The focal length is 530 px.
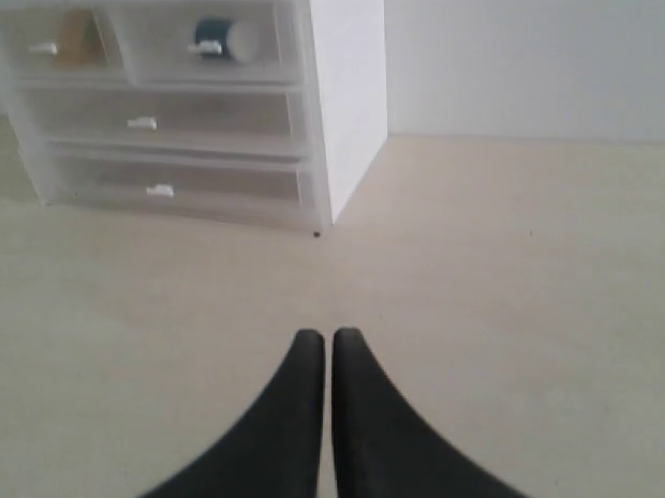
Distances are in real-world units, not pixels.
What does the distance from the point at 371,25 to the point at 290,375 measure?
55.6 centimetres

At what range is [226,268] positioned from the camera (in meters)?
0.49

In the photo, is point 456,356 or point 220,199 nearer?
point 456,356

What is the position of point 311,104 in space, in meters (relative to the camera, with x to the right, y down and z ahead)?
(-0.018, -0.127, 0.459)

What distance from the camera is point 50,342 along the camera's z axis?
1.395ft

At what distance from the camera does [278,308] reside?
1.425ft

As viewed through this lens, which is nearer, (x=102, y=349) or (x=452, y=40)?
(x=102, y=349)

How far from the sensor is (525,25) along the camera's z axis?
0.60m

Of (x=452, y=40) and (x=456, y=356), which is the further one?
(x=452, y=40)

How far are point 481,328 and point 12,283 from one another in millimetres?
423

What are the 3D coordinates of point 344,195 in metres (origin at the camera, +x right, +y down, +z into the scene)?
(0.013, -0.057, 0.561)

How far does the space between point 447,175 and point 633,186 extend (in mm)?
189

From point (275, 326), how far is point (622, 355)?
0.806ft

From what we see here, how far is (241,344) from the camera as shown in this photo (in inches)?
15.88

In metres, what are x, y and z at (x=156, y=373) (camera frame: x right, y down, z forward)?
(-0.127, 0.089, 0.387)

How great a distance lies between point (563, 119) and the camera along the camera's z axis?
64.5 cm

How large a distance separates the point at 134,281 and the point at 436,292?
0.890 feet

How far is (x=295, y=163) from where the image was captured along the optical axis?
49.6 centimetres

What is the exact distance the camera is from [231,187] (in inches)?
21.42

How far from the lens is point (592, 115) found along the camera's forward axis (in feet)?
2.08

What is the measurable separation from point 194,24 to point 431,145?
13.71 inches
